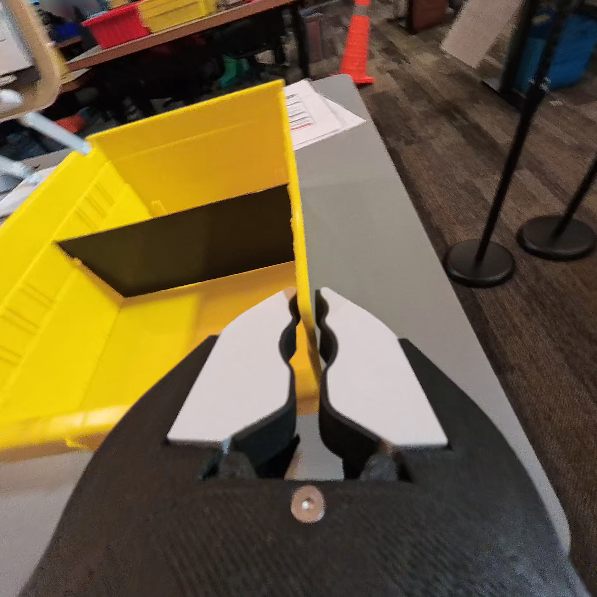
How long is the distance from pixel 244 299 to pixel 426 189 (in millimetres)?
1514

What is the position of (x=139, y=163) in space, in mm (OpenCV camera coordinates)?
(-172, -147, 323)

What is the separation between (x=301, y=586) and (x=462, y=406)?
0.054 meters

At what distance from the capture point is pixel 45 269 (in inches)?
8.83

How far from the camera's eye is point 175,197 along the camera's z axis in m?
0.353

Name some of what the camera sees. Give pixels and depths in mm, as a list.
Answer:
- grey table (356,242): 270 mm
- black divider (190,239): 241 mm
- printed sheet (319,113): 485 mm
- orange cone (358,29): 2328 mm
- yellow bin (117,334): 262 mm

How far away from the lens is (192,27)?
1.348m

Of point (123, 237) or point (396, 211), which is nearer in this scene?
point (123, 237)

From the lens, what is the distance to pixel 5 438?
15.5 centimetres

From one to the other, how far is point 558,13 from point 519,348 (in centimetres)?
81.7

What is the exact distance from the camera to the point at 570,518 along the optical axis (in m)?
0.620

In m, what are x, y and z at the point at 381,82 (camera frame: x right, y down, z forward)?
(0.742, -1.900, 2.539)

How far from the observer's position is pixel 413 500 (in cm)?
4.9

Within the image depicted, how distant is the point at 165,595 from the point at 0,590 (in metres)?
0.227

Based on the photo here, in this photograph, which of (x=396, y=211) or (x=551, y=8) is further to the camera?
(x=551, y=8)

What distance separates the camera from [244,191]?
0.351 m

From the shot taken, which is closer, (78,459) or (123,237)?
(78,459)

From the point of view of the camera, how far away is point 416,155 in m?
1.683
